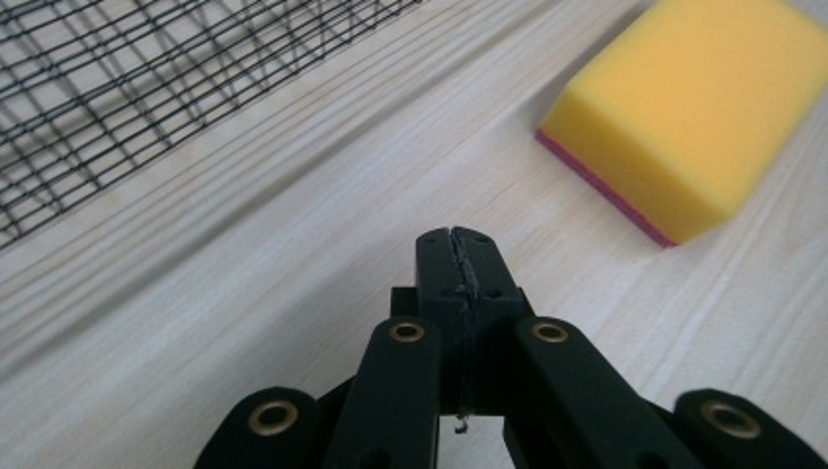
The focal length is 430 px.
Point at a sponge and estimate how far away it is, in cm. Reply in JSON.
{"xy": [692, 108], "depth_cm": 14.8}
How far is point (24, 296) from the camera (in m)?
0.129
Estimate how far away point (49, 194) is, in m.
0.140
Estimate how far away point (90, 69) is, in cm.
15.8
